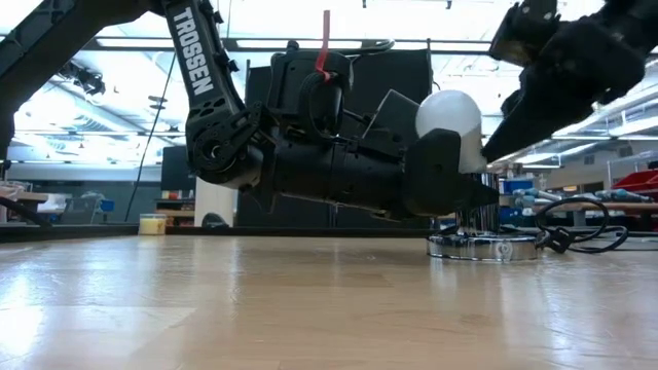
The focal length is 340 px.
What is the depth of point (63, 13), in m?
0.35
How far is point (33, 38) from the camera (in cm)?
34.8
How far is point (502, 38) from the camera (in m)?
0.31
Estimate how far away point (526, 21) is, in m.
0.28
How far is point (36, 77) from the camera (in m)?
0.37
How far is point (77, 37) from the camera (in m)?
0.37
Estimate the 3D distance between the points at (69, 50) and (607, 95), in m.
0.51
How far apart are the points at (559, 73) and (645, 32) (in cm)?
8.8
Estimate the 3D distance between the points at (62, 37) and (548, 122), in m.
0.49
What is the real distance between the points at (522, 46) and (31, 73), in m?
0.51
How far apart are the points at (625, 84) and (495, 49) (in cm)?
14.1
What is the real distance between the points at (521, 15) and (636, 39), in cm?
9.2
